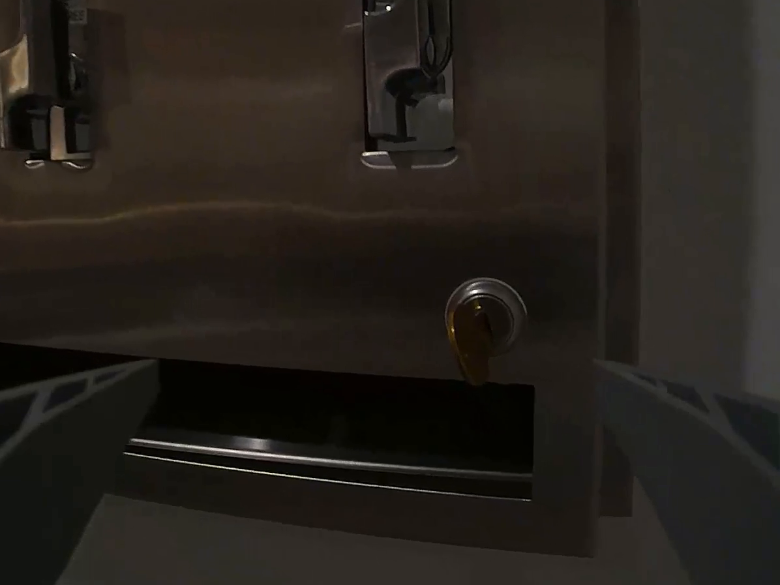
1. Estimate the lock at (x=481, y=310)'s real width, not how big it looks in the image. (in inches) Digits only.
0.9
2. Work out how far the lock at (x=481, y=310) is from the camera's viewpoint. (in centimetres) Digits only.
18.1
